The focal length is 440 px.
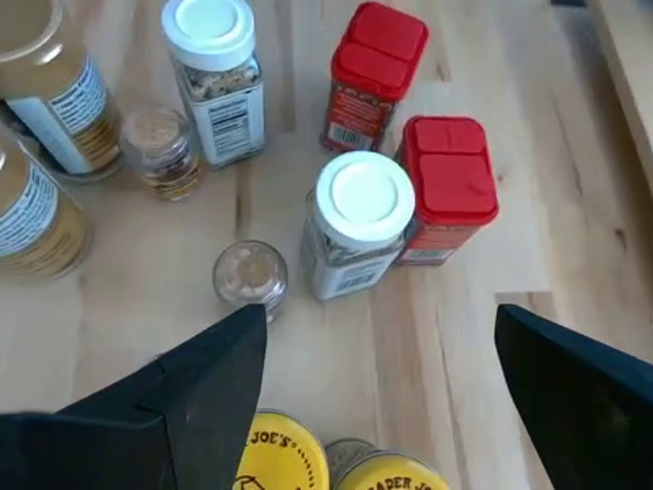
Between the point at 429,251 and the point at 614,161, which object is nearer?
the point at 429,251

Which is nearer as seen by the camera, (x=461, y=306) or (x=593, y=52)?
(x=461, y=306)

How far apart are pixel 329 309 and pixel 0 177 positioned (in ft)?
0.596

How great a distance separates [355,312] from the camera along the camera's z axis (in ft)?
0.931

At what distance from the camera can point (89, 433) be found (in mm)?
45

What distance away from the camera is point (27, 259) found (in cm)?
23.3

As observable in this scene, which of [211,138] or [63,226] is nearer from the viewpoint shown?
[63,226]

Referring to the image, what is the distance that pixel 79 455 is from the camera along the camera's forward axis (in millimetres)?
43

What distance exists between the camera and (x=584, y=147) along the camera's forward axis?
1.157 feet

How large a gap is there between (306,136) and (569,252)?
0.211 m

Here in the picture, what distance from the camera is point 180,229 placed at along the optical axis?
0.291 meters

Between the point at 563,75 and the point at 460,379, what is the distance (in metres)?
0.283

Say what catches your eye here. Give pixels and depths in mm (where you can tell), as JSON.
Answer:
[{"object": "white-lidded jar", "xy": [358, 223], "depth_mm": 189}, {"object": "tiny clear jar", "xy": [250, 274]}, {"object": "red tin", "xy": [450, 184], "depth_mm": 231}]

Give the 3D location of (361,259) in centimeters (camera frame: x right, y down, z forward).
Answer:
(1.7, 0.7, 21.3)

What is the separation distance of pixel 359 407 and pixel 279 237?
0.119 metres

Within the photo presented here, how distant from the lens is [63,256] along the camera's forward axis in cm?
25.6

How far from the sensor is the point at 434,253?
27.4cm

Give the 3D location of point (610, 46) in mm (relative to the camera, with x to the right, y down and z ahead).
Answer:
(226, -158, 342)
